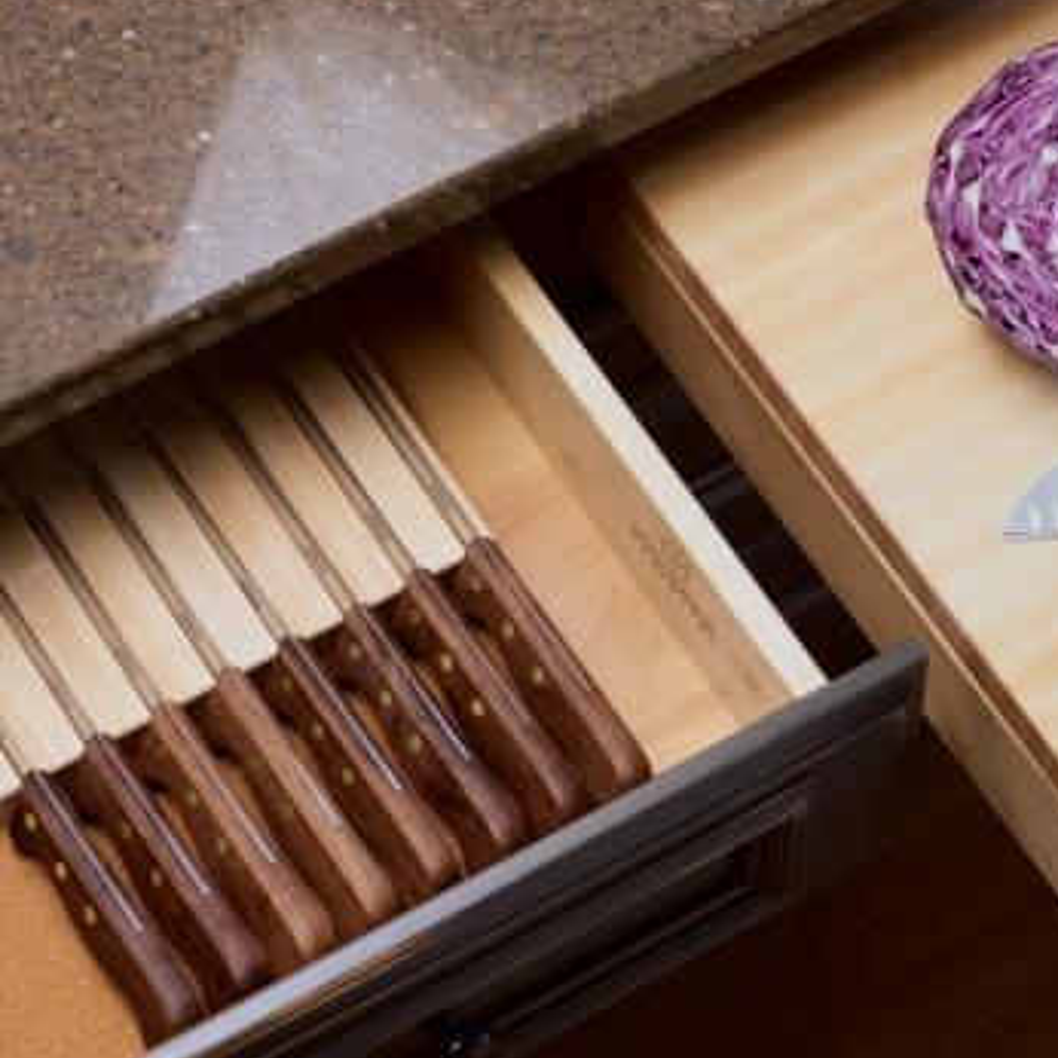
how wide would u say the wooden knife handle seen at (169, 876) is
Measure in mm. 26 mm
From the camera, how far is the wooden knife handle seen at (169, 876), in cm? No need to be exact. 177 cm
